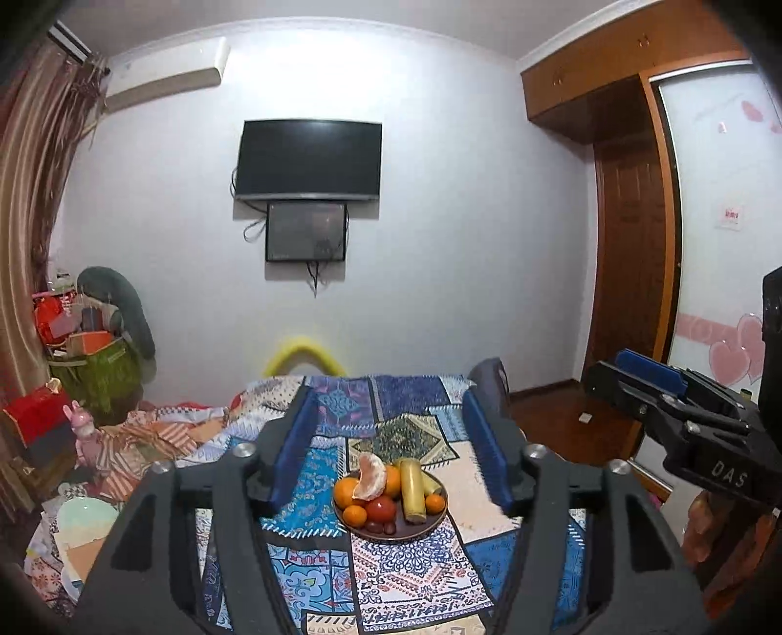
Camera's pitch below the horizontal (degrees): 11 deg
